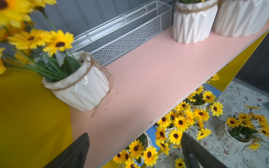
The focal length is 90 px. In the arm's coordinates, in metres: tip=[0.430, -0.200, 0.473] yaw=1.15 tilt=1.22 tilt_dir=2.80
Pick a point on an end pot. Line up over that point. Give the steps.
End pot: pixel (81, 90)
Going straight down, the gripper lands at: (150, 157)
Error right in the picture ≈ -0.091 m
Error up in the picture ≈ 0.073 m
Picture right, in the arm's axes = (cos(yaw), sin(yaw)) = (cos(1.15), sin(1.15)) = (0.408, 0.913)
Picture up, in the arm's axes = (-sin(yaw), cos(yaw)) = (-0.913, 0.408)
Move = error right × picture right + error up × picture up = -0.091 × (0.408, 0.913) + 0.073 × (-0.913, 0.408) = (-0.104, -0.053) m
Goal = tip + move = (0.430, -0.200) + (-0.104, -0.053) = (0.326, -0.253) m
Distance to move = √((-0.104)² + (-0.053)²) = 0.117 m
Lined up to begin with (within 0.02 m)? 0.117 ≥ 0.02, so no
